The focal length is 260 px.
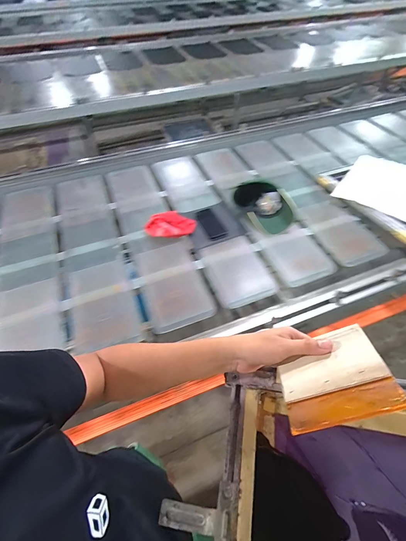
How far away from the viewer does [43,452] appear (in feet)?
0.697

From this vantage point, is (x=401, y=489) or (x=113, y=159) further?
(x=113, y=159)

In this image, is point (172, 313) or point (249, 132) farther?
point (249, 132)

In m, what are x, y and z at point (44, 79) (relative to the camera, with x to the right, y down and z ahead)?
(-1.209, -1.460, 2.012)

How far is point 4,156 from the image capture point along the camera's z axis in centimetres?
224.5

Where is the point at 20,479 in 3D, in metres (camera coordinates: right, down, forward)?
(-0.128, 0.147, 0.184)

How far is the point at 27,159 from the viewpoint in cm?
232.7

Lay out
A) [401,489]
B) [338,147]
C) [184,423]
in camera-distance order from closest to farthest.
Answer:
[401,489], [184,423], [338,147]

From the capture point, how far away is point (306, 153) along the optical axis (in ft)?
4.465

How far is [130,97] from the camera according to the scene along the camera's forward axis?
1.710 metres

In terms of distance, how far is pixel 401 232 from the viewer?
0.911 m

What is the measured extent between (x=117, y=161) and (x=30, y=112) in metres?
0.830

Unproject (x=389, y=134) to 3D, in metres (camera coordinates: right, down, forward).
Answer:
(1.077, -0.785, 1.522)

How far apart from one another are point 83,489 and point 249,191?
1.017m

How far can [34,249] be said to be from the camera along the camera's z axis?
98.5 centimetres

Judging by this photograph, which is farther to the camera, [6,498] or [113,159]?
[113,159]

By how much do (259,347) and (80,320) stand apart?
24.03 inches

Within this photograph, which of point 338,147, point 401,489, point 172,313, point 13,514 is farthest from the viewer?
point 338,147

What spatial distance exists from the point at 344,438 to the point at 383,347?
4.585ft

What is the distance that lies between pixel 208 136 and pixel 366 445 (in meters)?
1.428

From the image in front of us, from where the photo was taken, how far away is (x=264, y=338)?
1.218ft

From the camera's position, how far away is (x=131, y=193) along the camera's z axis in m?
1.156

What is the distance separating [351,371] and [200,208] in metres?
0.891
